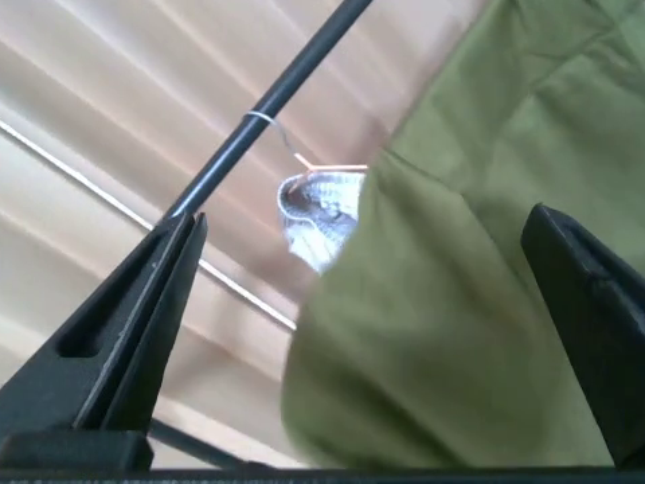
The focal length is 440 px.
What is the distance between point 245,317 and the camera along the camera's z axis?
2.545ft

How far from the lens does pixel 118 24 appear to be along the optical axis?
0.582 m

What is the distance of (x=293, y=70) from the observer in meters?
0.410

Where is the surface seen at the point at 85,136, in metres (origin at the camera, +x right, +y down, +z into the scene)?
(-0.329, -0.146, 0.604)

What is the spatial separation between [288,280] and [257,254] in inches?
3.04

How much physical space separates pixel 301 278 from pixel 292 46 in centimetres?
38.8

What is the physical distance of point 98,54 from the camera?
58.4cm

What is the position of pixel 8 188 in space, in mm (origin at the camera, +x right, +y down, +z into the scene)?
(-421, -71, 585)

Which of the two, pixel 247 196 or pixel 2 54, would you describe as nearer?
pixel 2 54

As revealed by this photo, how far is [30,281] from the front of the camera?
0.630 metres

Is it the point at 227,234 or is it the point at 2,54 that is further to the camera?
the point at 227,234

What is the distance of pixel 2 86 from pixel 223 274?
387 millimetres

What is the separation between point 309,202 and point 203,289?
1.030 feet

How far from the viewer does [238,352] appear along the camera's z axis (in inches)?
32.63

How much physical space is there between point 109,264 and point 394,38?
592 mm

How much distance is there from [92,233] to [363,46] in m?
0.517

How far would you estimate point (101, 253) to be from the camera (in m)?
0.658

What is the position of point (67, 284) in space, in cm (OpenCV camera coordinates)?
(-38.3, 6.4, 65.6)

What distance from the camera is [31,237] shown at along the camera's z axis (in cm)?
62.3

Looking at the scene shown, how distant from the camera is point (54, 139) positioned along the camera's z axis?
0.582m
